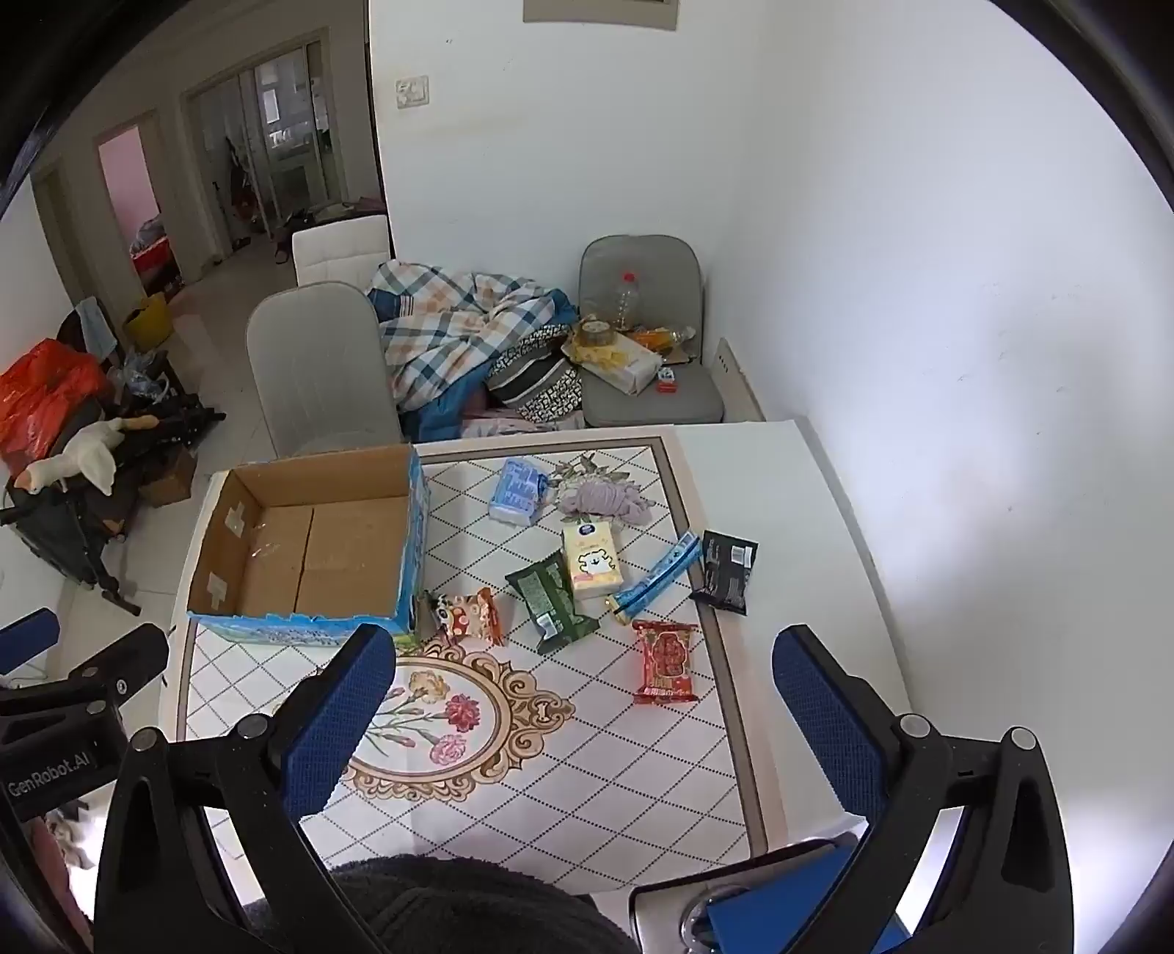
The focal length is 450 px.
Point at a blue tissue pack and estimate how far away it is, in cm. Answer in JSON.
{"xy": [519, 490], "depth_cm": 62.5}
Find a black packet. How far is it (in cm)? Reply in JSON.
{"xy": [727, 571], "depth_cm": 58.8}
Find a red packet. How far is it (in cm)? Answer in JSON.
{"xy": [666, 661], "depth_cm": 50.5}
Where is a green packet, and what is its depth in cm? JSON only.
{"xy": [552, 602], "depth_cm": 53.1}
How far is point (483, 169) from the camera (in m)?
0.956
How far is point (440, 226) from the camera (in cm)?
107.6
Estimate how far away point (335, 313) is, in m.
0.856
